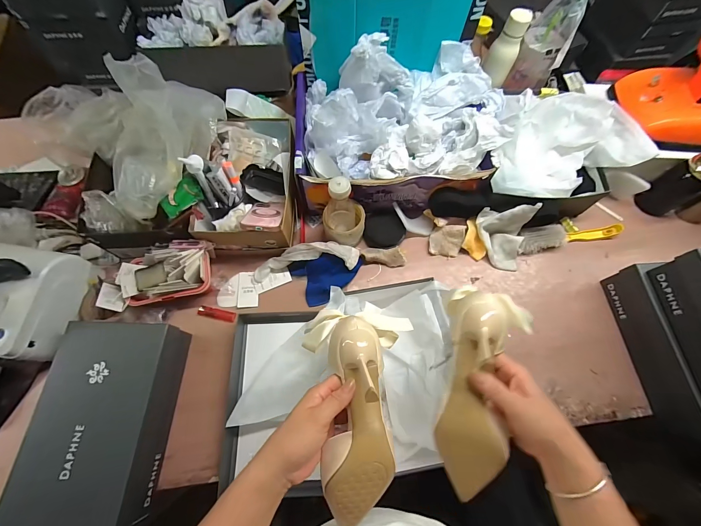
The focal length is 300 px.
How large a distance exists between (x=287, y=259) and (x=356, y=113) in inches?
13.42

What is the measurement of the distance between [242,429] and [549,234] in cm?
72.6

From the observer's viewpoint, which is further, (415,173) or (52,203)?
(52,203)

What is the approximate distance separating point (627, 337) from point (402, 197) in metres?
0.525

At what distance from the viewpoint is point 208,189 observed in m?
0.609

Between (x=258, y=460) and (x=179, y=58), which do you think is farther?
(x=179, y=58)

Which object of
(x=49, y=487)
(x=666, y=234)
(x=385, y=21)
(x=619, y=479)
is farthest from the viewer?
(x=619, y=479)

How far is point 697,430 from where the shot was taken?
488mm

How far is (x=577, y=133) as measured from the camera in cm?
61.1

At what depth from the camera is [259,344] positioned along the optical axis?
2.043 ft

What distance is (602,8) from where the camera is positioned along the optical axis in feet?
2.571

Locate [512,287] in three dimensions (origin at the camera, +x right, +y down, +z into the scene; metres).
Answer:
(0.349, 0.052, 0.650)

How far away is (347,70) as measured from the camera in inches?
23.82

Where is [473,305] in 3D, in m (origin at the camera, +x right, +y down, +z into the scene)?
(0.145, 0.051, 0.357)

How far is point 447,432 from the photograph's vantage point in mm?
343

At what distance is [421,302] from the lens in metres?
0.535

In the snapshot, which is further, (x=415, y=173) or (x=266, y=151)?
(x=266, y=151)

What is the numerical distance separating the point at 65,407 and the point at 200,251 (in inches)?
12.31

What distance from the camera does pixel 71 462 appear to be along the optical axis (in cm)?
45.3

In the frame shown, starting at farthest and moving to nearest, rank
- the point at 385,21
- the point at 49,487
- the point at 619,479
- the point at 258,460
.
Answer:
the point at 619,479
the point at 385,21
the point at 49,487
the point at 258,460

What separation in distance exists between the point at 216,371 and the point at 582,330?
2.428 feet

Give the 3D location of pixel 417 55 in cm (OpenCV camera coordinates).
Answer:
(13.9, -43.1, 62.7)

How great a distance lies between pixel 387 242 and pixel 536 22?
587 mm
